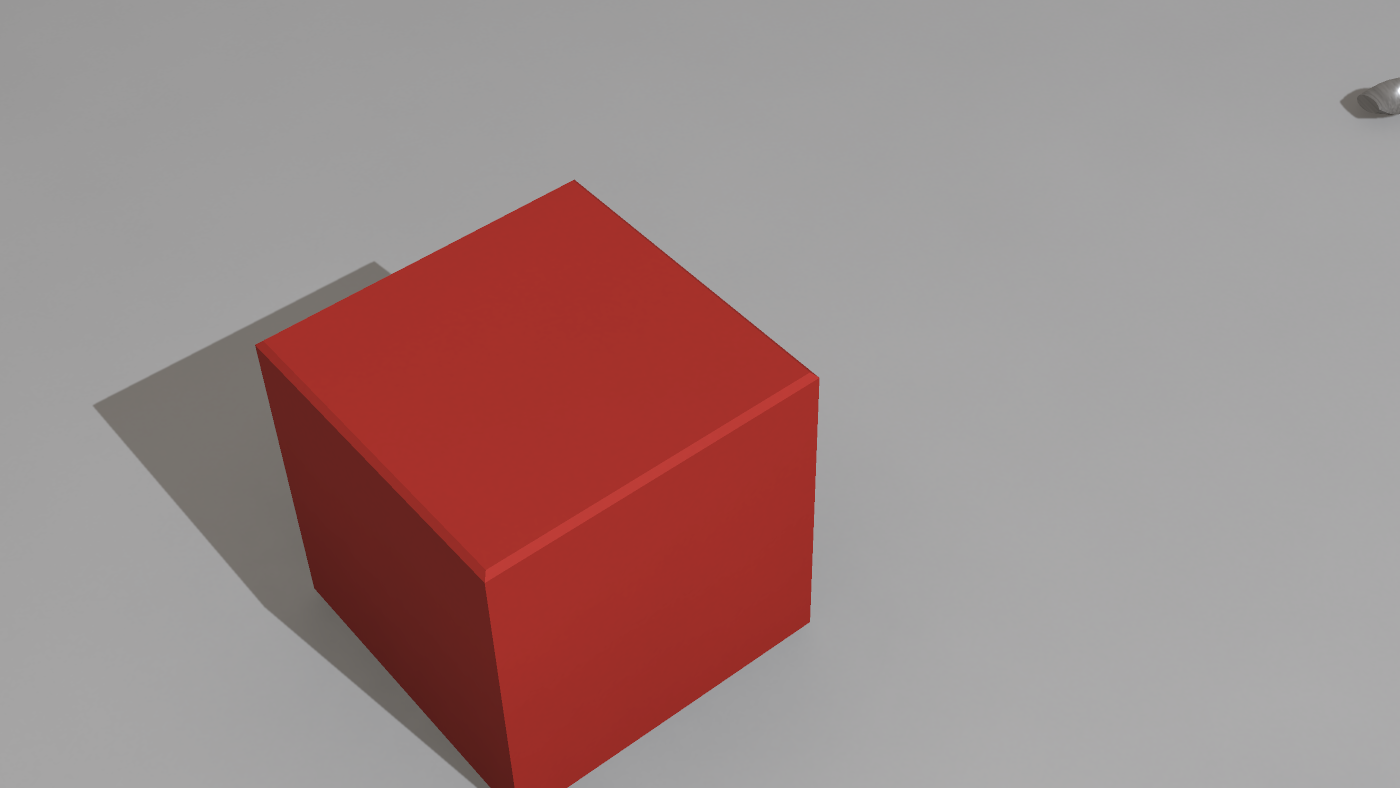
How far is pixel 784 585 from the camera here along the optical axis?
0.276 meters

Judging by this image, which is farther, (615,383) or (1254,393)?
(1254,393)

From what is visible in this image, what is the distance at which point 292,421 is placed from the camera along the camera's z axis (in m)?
0.260

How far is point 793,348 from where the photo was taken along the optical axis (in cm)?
32.8

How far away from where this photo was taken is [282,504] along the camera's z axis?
306 millimetres

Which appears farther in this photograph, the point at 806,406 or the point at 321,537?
the point at 321,537

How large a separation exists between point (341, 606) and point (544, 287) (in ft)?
0.192

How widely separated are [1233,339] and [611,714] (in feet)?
0.422

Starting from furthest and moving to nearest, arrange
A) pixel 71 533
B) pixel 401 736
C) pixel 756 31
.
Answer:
pixel 756 31, pixel 71 533, pixel 401 736

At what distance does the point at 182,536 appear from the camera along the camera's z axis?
302 mm

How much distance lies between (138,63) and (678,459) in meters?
0.193

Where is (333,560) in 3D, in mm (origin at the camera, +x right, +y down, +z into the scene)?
(-51, 23, 277)

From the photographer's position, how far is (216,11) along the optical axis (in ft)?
1.307

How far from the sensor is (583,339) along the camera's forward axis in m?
0.256

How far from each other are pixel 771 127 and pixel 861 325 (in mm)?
55

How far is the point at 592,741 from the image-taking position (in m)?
0.266

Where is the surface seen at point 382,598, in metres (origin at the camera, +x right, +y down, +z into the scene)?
(-0.042, 0.027, 0.266)
